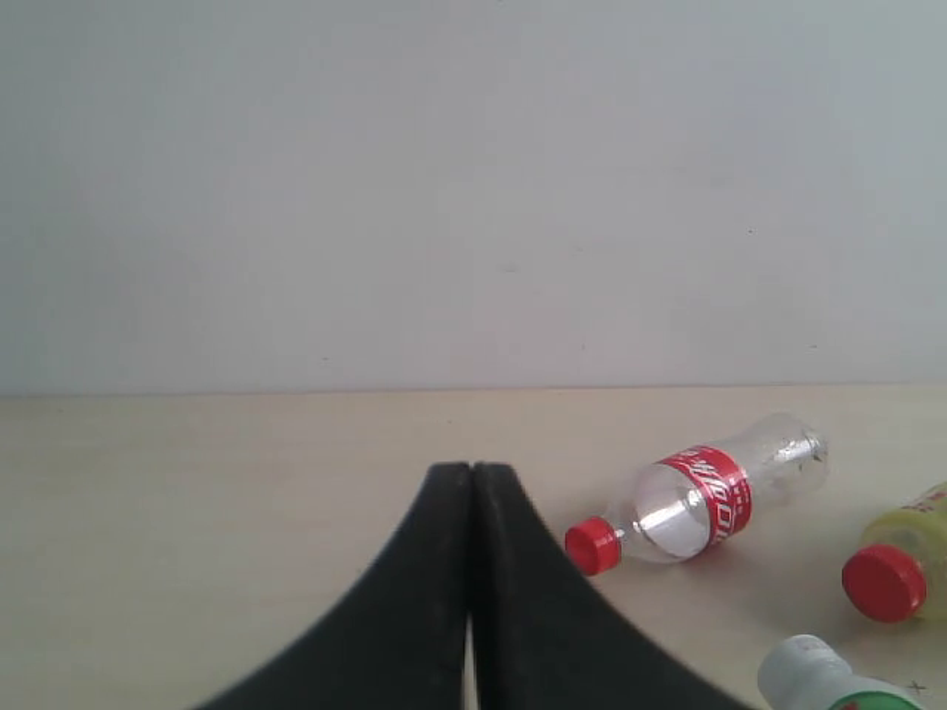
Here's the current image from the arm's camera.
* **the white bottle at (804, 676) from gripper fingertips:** 10.9 in
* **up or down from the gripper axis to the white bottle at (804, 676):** down
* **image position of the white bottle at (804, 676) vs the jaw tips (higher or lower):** lower
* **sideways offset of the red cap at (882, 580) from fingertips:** right 9.1 in
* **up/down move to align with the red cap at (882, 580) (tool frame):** down 8.3 in
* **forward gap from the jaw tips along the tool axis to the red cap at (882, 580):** 9.4 in
